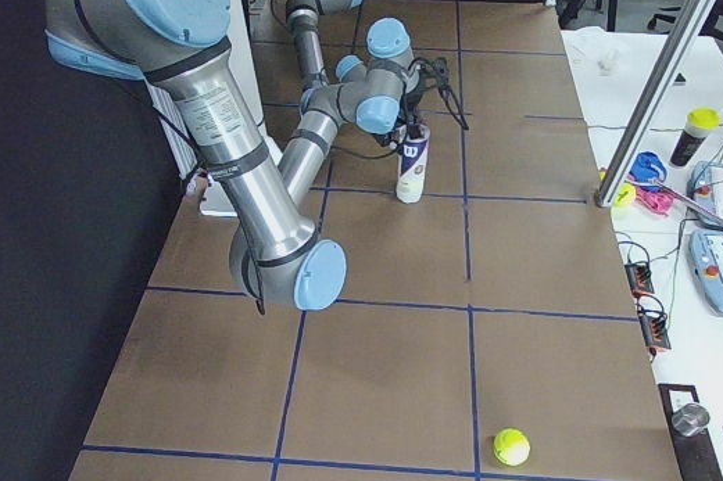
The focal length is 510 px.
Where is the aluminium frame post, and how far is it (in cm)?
(687, 32), 104.2 cm
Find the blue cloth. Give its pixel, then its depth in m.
(648, 167), 1.677 m
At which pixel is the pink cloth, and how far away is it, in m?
(661, 203), 1.572 m
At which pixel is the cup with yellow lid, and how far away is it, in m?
(700, 121), 1.562 m
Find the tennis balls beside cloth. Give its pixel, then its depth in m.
(625, 196), 1.549 m
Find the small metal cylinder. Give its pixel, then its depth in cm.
(689, 420), 107.9 cm
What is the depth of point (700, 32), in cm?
103.2
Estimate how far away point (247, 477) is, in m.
1.004
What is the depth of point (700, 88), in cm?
196.6
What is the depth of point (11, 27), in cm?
84.2
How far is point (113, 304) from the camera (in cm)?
130.0
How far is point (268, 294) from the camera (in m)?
0.862
